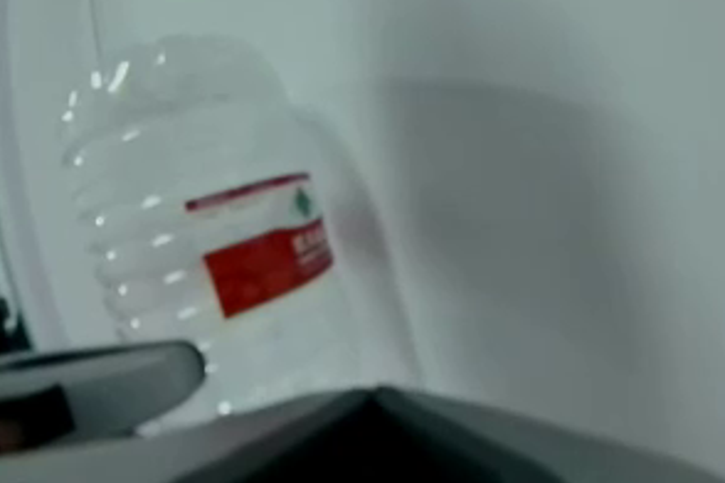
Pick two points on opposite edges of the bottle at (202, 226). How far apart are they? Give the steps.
True span ≈ 20.6 cm
Edges: (92, 257), (316, 196)
Span in the image = √((316 − 92)² + (257 − 196)²) = 232 px
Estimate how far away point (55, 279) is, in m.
0.832
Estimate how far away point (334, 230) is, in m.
0.482
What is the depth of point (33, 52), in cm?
76.6
